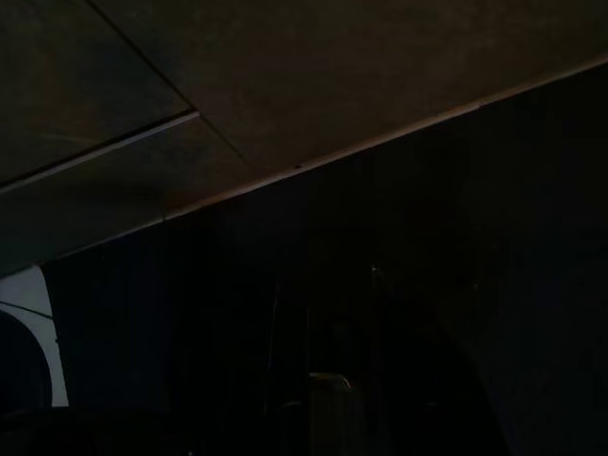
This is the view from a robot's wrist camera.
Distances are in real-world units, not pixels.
- est. distance point (x=425, y=77) to point (x=511, y=248): 30 centimeters
- est. distance point (x=28, y=180) to point (x=235, y=165): 23 centimeters
- est. distance point (x=589, y=62) to point (x=334, y=100): 41 centimeters
- point (x=235, y=165) depth (from camera): 53 centimeters
- larger camera distance point (x=28, y=180) or point (x=410, y=220): point (x=410, y=220)
